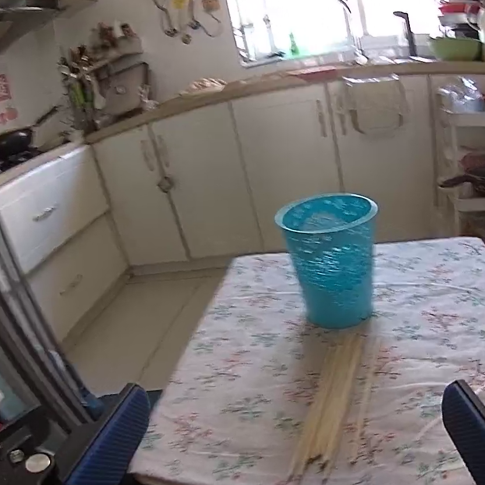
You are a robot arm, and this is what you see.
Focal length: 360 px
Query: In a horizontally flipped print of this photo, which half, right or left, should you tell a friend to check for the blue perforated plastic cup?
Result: left
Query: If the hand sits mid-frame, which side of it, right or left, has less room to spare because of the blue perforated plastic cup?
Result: right
